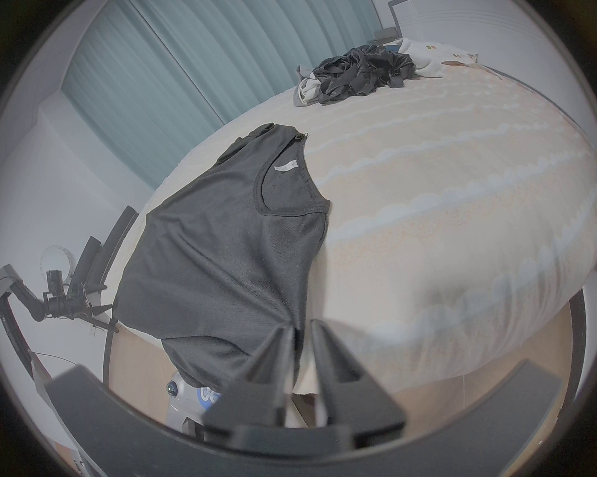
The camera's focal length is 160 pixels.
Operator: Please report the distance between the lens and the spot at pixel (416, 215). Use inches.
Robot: 4.0 in
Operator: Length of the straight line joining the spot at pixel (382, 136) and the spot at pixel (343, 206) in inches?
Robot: 5.0 in
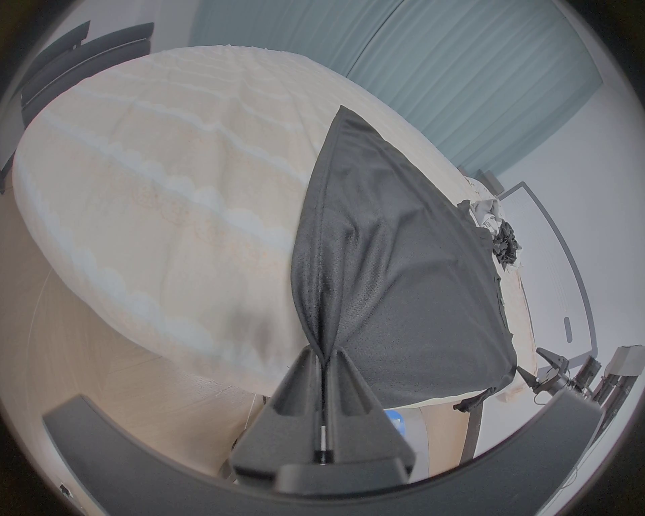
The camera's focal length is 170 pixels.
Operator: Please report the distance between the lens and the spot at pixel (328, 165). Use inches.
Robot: 6.9 in
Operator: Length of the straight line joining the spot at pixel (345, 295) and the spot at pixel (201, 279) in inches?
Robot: 3.8 in
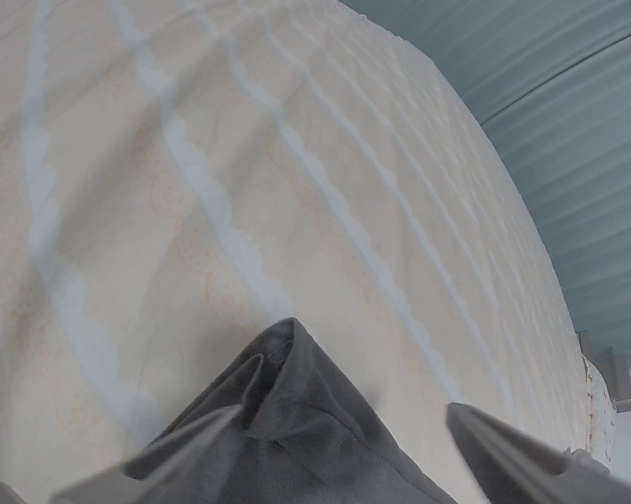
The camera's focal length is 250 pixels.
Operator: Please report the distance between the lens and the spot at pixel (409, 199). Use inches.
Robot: 9.0 in
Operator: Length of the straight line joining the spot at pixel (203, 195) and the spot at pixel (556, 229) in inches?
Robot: 58.2 in
